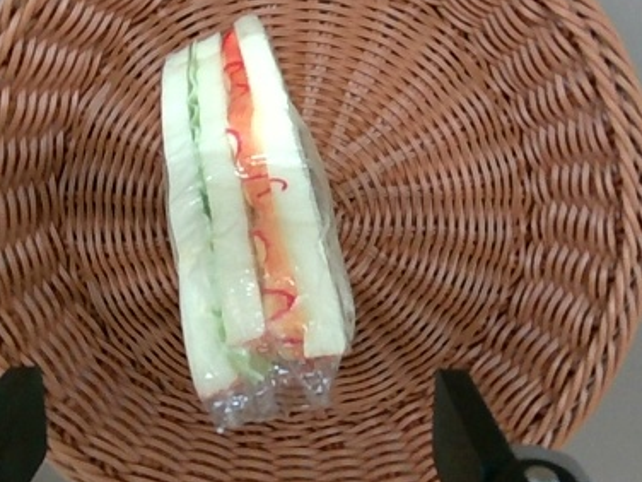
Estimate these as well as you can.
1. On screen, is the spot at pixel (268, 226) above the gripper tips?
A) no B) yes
B)
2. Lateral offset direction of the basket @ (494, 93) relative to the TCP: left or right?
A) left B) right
B)
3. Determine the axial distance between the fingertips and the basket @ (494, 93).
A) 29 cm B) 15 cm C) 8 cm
B)
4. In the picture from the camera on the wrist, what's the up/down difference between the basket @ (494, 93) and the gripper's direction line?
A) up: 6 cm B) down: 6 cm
A)
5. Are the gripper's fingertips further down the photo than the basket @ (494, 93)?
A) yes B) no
A)
